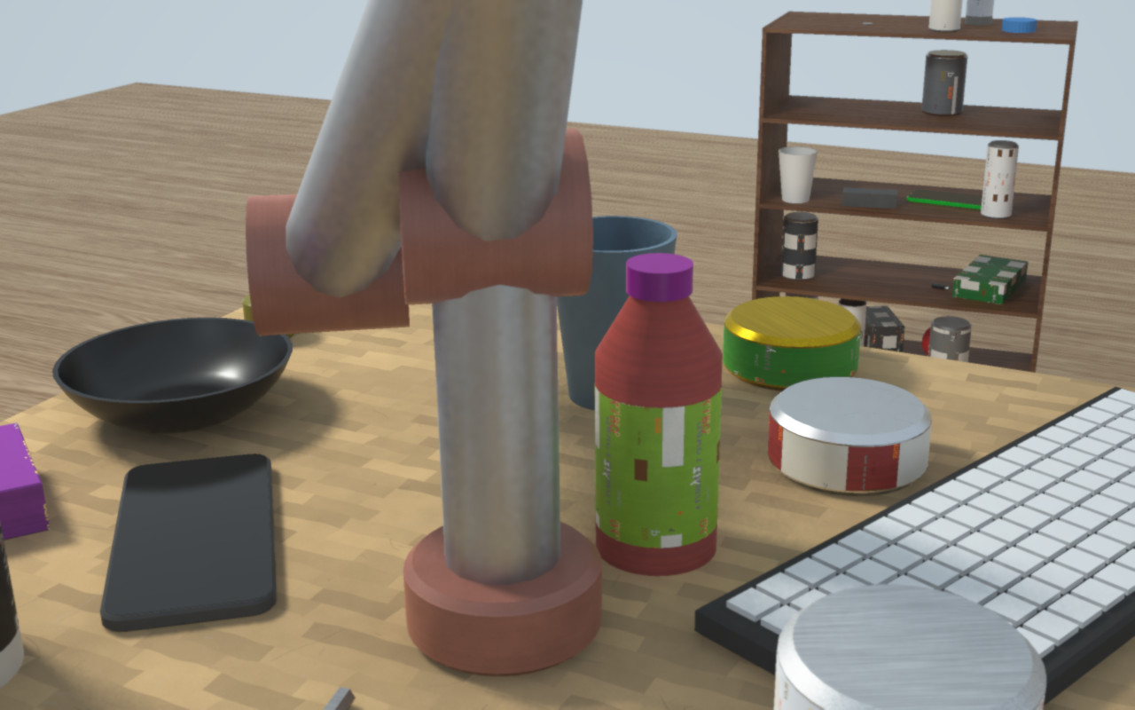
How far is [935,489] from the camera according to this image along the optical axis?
68.0 cm

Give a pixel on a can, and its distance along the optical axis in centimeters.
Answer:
(790, 342), 82.7 centimeters

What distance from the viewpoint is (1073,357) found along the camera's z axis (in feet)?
10.424

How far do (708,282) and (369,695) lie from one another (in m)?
3.209

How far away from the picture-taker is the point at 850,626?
39.8cm

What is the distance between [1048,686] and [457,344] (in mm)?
267

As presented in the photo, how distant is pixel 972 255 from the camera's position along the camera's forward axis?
391.4 cm

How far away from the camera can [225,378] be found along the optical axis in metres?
0.855

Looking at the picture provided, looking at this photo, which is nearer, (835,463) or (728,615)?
(728,615)

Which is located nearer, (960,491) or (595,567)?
(595,567)

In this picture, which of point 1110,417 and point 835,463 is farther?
point 1110,417

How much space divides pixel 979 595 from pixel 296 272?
32.9 cm

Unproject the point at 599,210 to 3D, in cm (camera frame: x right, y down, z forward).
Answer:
(10.4, -46.1, 440.0)

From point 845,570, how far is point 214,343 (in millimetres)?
443

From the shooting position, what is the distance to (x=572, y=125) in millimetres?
5611

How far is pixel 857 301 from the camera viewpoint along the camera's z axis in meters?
2.640

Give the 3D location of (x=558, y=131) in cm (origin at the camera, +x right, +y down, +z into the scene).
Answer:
(-0.3, -7.6, 46.6)

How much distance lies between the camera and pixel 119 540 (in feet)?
2.167
